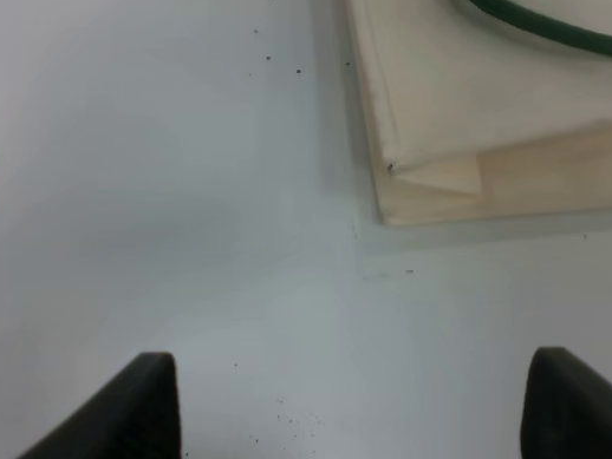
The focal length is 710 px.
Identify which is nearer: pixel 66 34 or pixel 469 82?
pixel 469 82

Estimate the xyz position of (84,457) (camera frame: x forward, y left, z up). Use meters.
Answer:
(0.100, 0.030, -0.031)

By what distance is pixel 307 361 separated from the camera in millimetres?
368

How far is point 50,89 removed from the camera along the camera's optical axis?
465 mm

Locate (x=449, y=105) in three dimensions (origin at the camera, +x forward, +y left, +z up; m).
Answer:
(0.388, -0.078, 0.067)

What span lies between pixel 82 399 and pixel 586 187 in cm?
37.1

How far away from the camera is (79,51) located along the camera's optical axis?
0.482 m

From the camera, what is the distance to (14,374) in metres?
0.368

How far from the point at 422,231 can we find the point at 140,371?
0.298m

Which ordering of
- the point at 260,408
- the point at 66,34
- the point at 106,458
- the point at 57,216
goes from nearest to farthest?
the point at 106,458
the point at 260,408
the point at 57,216
the point at 66,34

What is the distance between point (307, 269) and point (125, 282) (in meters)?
0.099

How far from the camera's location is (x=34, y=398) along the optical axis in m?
0.361

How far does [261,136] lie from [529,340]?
0.198m

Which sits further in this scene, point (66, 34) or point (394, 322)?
point (66, 34)

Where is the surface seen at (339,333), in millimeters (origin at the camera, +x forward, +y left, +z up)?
(375, -18, -55)

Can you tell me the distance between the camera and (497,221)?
40.9 cm

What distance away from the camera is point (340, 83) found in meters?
0.465

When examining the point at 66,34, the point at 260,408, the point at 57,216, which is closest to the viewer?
the point at 260,408

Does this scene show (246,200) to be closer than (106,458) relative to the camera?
No

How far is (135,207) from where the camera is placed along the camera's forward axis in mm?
418

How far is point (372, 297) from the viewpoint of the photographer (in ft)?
1.264

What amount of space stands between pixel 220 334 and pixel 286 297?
40 millimetres

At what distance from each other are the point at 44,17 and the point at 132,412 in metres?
0.448
